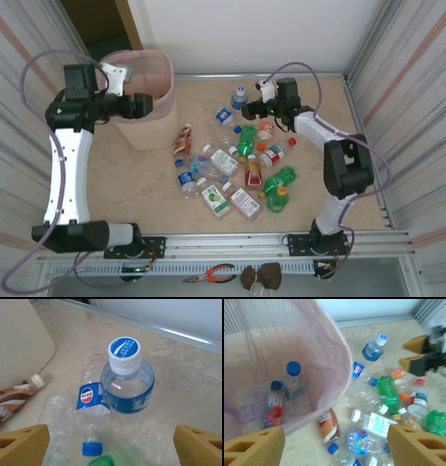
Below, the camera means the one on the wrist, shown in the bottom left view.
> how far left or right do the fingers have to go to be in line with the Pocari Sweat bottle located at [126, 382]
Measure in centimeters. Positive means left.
-1.6
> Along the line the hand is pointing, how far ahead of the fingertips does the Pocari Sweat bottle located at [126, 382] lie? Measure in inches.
2.2
